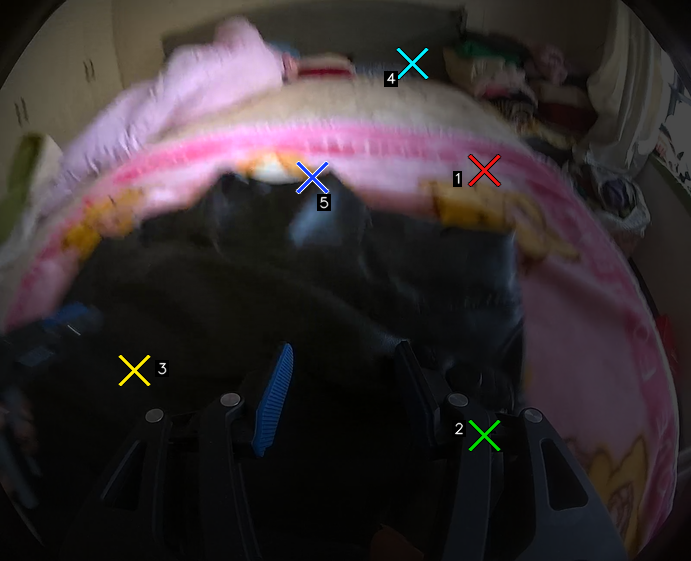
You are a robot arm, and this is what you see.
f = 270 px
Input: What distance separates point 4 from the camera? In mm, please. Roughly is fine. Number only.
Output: 1188
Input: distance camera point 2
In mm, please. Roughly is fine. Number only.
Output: 57
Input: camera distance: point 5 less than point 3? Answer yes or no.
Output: no
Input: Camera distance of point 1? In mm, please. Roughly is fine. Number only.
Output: 358
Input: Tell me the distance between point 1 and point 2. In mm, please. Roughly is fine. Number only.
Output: 421
